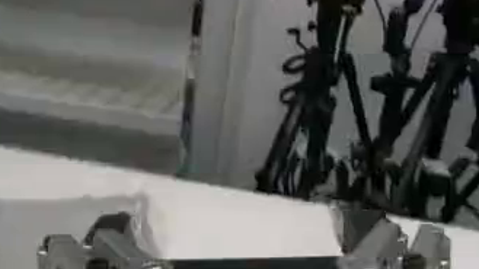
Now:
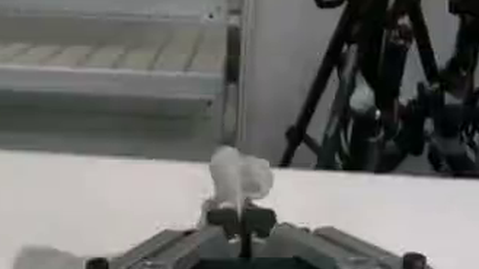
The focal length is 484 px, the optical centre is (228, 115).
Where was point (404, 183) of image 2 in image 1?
[248, 195]
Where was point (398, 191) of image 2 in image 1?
[241, 198]
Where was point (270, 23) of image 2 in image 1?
[251, 81]
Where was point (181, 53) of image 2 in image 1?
[164, 98]
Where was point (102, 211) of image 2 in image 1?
[60, 186]
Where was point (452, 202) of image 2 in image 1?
[270, 208]
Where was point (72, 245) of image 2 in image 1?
[37, 199]
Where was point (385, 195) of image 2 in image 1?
[231, 199]
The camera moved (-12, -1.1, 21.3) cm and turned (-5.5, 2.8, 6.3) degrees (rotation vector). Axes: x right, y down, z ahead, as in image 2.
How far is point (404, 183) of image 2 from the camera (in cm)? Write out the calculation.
In image 1: (248, 195)
Lens distortion: small
Corrected for the turn = (248, 195) rotated by (5.5, -2.8, -6.3) degrees = (230, 147)
Parallax in x = 230 - 404 = -174 px
Pixels from centre = 230 - 228 = 2 px
Depth = (focal length * move right - pixels from centre * move ahead) / parallax = (484 * (-12) - 2 * 21.3) / (-174) = (-5808 - 42.6) / (-174) = -5850.6 / (-174) = 33.6 cm
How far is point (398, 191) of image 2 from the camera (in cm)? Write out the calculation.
In image 1: (241, 198)
Lens distortion: small
Corrected for the turn = (241, 198) rotated by (5.5, -2.8, -6.3) degrees = (224, 150)
Parallax in x = 224 - 398 = -174 px
Pixels from centre = 224 - 228 = -4 px
Depth = (focal length * move right - pixels from centre * move ahead) / parallax = (484 * (-12) - (-4) * 21.3) / (-174) = (-5808 - (-85.2)) / (-174) = -5722.8 / (-174) = 32.9 cm
